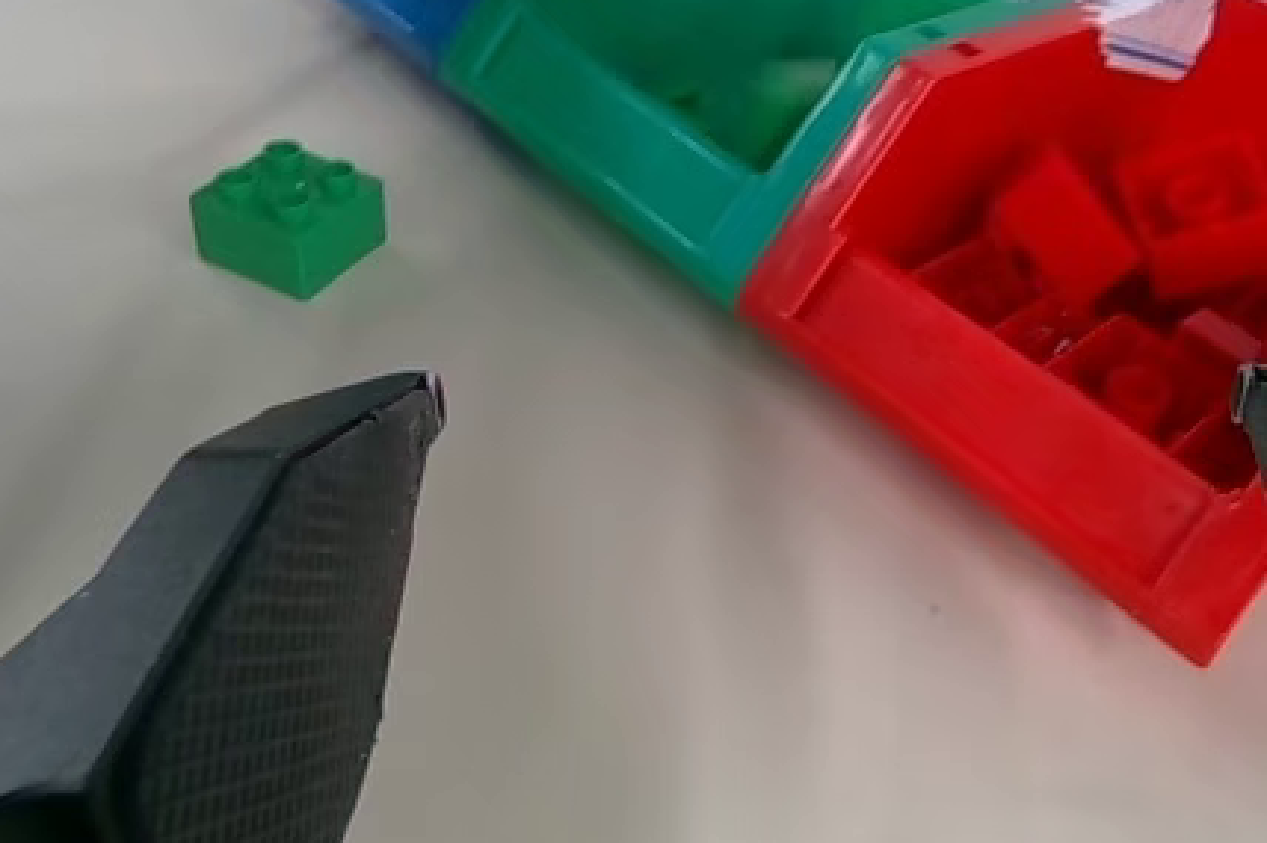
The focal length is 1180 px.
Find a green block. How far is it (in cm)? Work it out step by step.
Pixel: (288, 220)
Edge pixels: (263, 281), (313, 155)
Apparent size = sqrt((313 - 263)^2 + (281 - 155)^2) = 136 px
Physical size ≈ 3.4 cm
Distance from the camera = focal length * physical size / apparent size = 1180 * 3.4 / 136 = 29.5 cm
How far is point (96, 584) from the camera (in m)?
0.064
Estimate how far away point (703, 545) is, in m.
0.230
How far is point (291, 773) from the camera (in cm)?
7.0
